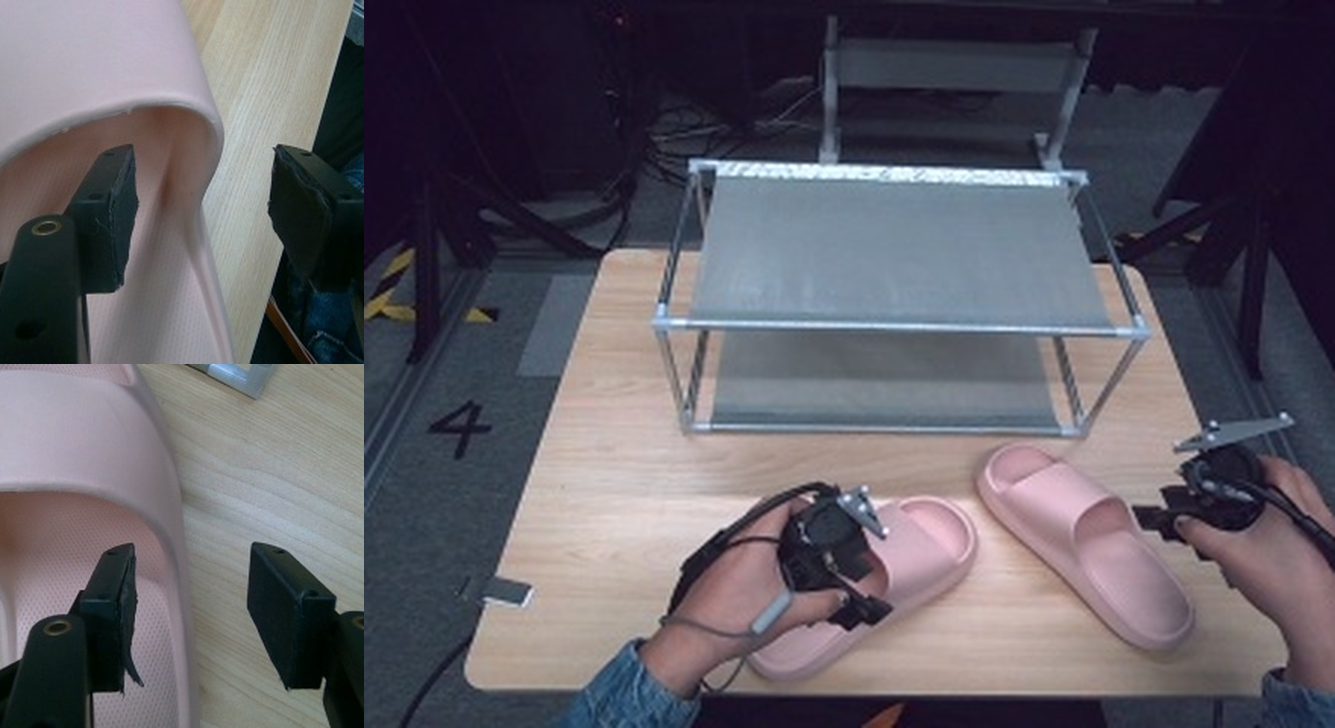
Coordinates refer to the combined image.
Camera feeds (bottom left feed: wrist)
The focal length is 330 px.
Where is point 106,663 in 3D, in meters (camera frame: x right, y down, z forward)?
(-0.017, 0.026, 0.073)

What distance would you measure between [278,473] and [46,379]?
135mm

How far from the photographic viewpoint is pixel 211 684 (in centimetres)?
17.4

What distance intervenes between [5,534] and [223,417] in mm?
143

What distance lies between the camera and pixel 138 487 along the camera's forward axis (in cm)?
12.1

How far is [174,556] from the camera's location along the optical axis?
0.454 feet

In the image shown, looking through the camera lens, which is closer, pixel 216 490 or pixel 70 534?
pixel 70 534

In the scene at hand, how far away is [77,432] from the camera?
119mm

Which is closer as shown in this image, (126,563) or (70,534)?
(126,563)

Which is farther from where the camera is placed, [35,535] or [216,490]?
[216,490]

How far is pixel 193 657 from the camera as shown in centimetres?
15.9

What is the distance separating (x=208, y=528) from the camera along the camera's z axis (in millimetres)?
191

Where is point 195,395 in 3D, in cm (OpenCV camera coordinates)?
(0.8, -9.5, 20.7)

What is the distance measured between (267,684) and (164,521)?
0.357ft

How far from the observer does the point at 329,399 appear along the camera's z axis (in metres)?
0.215

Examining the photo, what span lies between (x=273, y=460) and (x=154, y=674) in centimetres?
14.1

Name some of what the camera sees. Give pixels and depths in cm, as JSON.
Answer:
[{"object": "wooden worktop", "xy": [337, 470], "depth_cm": 20.5}, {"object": "pink slipper", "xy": [57, 461], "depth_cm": 10.7}]

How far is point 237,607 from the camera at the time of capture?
0.183 meters
